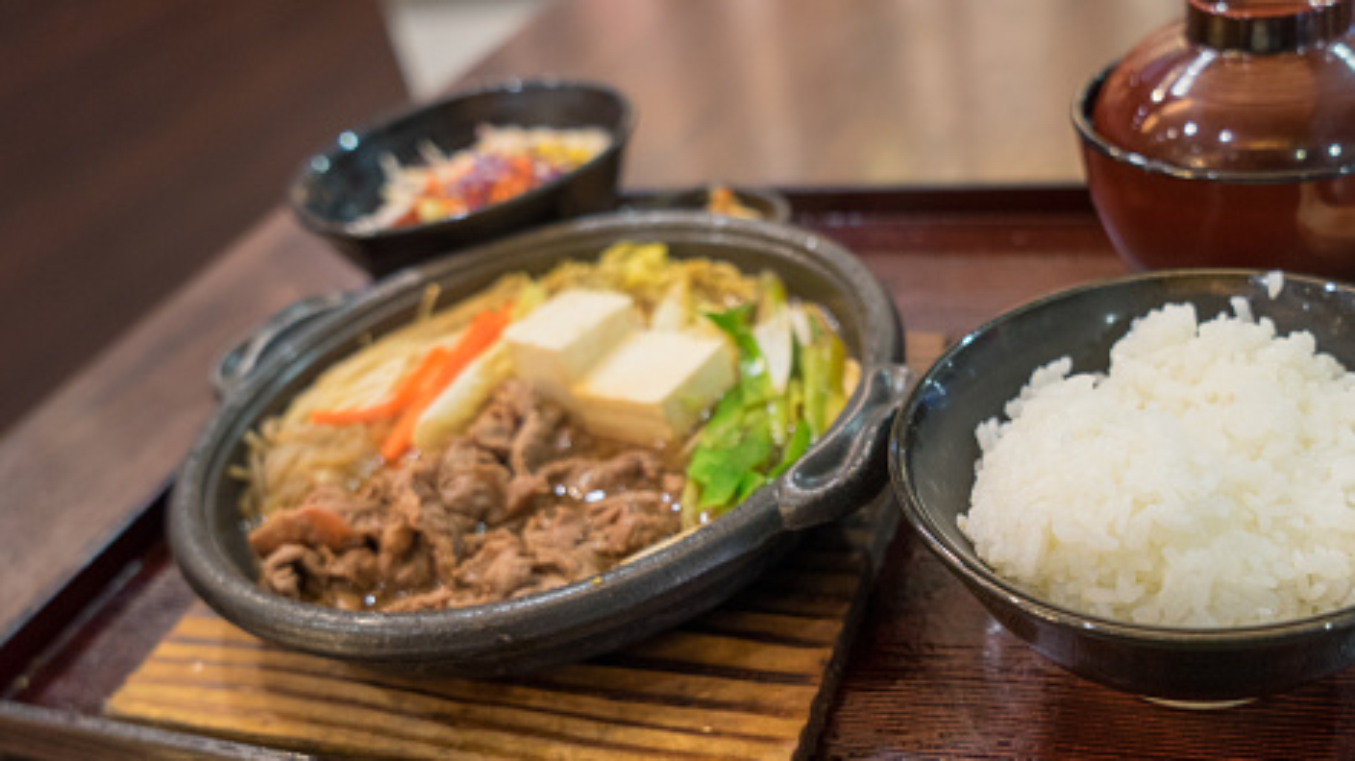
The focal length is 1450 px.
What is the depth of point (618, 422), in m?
0.351
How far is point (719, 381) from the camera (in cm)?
35.5
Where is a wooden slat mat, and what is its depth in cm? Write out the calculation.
Pixel: (575, 716)
Endpoints: (108, 710), (834, 681)
Size in pixels = √((834 - 108)² + (710 - 681)²) = 727 px
True size ≈ 14.7 cm
Distance from the camera = focal length · true size / size in pixels = 1450 · 14.7 / 727 = 29.3 cm
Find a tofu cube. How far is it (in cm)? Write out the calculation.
Pixel: (655, 384)
Endpoints: (580, 413), (733, 355)
Size in pixels = √((733 - 580)² + (413 - 355)²) = 164 px
True size ≈ 3.9 cm
Distance from the camera = focal length · true size / size in pixels = 1450 · 3.9 / 164 = 34.5 cm
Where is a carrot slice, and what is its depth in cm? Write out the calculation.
Pixel: (445, 376)
Endpoints: (384, 456), (503, 309)
Size in pixels = √((503 - 384)² + (456 - 309)²) = 189 px
True size ≈ 5.0 cm
Distance from the camera = focal length · true size / size in pixels = 1450 · 5.0 / 189 = 38.4 cm
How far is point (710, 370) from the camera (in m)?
0.351
